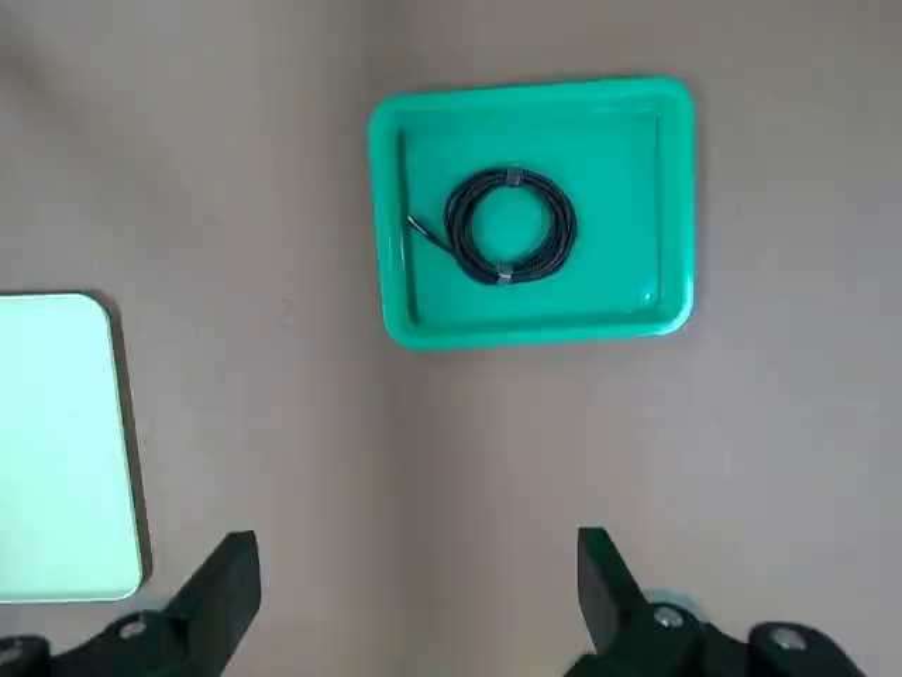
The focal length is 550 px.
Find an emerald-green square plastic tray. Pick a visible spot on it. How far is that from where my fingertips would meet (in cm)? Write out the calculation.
Where the fingertips would meet: pixel (422, 532), depth ~ 15.6 cm
Emerald-green square plastic tray: pixel (612, 140), depth ~ 58.5 cm
Ahead = object depth - fingertip depth = 58.5 - 15.6 = 42.9 cm
Right of the fingertips ~ 18.0 cm
Down from the fingertips ~ -27.1 cm
Straight-line distance = sqrt(ahead**2 + right**2 + down**2) = sqrt(42.9**2 + 18.0**2 + (-27.1)**2) = 53.8 cm
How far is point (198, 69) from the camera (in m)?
0.585
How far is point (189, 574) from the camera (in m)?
0.677
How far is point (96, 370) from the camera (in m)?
0.633
